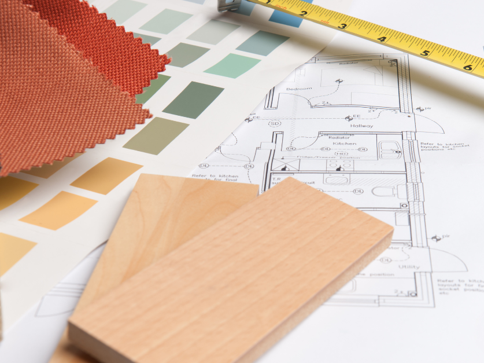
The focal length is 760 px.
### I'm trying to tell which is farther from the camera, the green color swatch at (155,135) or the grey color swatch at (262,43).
the grey color swatch

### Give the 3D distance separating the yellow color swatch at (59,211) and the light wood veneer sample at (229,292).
9.8 cm

